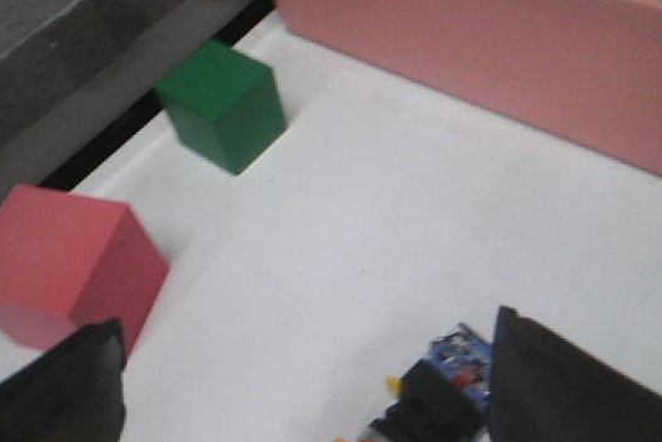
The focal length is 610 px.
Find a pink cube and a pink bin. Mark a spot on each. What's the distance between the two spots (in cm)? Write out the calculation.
Pink cube: at (61, 261), depth: about 26.1 cm
Pink bin: at (576, 42), depth: about 28.0 cm
Difference in the image plane: about 24.9 cm
Depth difference = 28.0 - 26.1 = 1.9 cm
Distance = sqrt(difference in the image plane^2 + depth difference^2) = sqrt(24.9^2 + 1.9^2) = 25.0 cm
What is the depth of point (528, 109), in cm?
33.4
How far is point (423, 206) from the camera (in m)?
0.326
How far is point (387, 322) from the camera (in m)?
0.291
